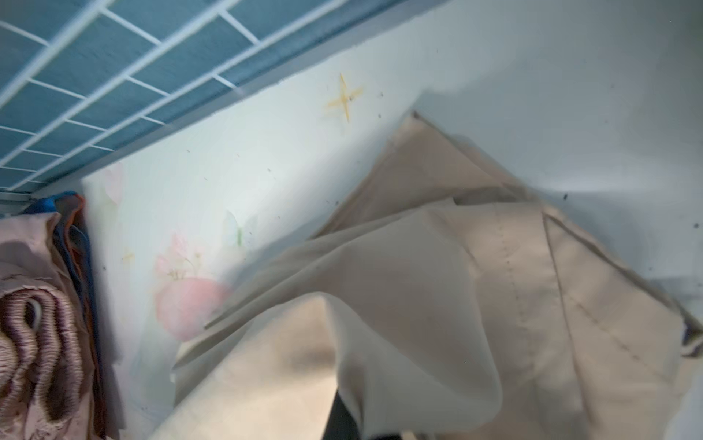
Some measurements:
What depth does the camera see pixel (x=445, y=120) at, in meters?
Approximately 0.163 meters.
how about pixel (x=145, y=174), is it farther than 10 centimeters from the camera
yep
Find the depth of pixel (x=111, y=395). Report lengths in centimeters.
Roughly 32.8 centimeters from the viewpoint.
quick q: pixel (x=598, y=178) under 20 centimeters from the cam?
yep
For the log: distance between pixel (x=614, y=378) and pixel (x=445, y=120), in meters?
That's roughly 0.156 meters.
